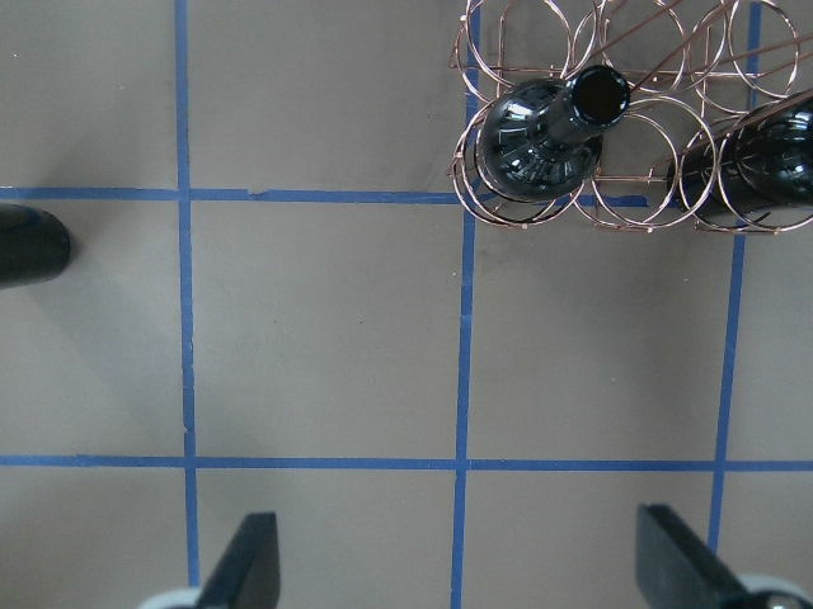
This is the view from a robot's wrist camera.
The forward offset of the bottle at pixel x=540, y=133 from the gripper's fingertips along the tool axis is 17.1 cm.
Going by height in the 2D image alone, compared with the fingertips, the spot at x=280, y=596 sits lower.
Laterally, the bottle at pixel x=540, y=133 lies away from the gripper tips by 5.8 cm right.
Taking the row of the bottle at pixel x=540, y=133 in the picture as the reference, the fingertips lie below it.
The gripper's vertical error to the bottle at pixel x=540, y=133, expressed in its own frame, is 13.6 cm up.
